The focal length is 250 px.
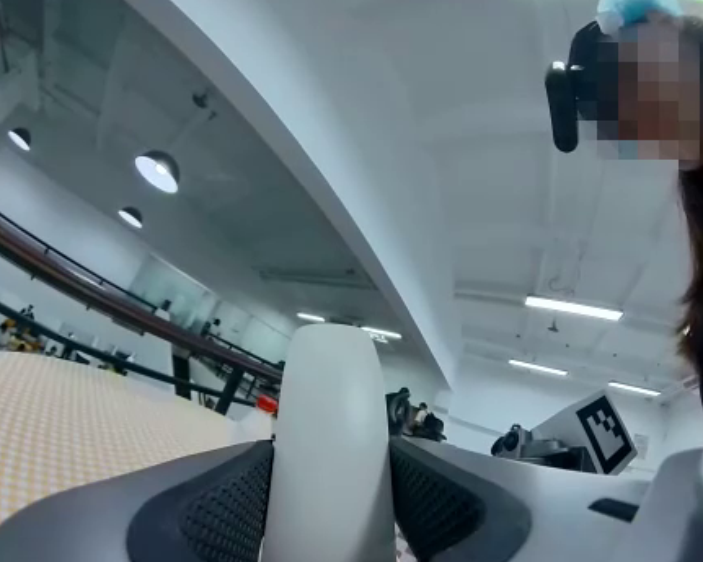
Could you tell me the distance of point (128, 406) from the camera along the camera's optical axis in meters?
0.434

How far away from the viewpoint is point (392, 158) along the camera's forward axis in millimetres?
2295

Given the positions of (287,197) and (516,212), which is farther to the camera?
(287,197)

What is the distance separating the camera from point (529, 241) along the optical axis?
3.043m

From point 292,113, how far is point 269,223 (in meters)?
3.318

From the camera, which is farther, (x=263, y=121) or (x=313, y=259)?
(x=313, y=259)

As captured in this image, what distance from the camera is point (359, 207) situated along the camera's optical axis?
73.82 inches

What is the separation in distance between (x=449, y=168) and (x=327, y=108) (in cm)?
178.6

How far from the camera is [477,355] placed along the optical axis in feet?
19.696

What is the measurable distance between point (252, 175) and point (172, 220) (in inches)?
104.18

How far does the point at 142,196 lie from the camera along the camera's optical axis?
12.893 feet

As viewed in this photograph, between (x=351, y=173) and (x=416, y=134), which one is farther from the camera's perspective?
(x=416, y=134)

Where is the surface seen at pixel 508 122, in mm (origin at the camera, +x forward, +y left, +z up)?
(2057, -1524, 1575)

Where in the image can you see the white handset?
[323, 390]

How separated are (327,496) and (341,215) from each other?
1.820 m

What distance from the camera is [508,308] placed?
4.237 m

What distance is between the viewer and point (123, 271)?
4.208 meters

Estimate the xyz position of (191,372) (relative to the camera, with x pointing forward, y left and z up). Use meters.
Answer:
(5.024, 3.910, -2.157)
